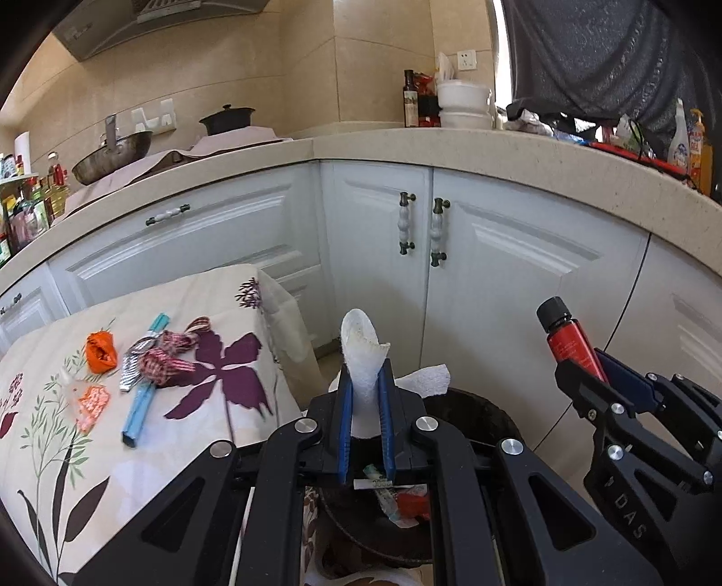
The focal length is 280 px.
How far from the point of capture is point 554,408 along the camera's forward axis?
34.5 centimetres

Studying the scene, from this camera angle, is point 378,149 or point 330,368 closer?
point 378,149

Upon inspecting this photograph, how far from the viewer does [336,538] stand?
0.793 feet

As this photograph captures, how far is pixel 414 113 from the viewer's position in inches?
28.26

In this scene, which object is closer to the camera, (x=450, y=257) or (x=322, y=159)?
(x=450, y=257)

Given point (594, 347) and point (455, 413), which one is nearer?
point (594, 347)

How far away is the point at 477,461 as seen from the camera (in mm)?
63

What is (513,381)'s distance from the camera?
410 millimetres

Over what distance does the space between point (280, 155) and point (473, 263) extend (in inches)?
20.54

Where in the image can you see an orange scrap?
(100, 352)

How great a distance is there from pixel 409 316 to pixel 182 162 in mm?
682

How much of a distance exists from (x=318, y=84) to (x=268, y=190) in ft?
1.519

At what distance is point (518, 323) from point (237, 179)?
2.189ft

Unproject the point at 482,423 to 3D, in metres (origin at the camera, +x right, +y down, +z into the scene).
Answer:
(0.174, 0.181, 0.357)

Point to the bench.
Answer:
(54, 451)

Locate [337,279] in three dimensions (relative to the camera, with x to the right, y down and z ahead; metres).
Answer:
(-0.084, -0.071, 0.858)

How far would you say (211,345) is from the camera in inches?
9.32

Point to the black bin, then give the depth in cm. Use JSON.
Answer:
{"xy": [479, 415], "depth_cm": 36.4}

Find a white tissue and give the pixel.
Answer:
(359, 334)

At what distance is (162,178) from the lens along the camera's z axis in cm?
45.0

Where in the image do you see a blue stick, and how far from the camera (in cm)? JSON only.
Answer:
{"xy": [140, 406], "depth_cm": 15.7}

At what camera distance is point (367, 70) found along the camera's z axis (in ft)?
2.159

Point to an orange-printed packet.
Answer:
(93,404)
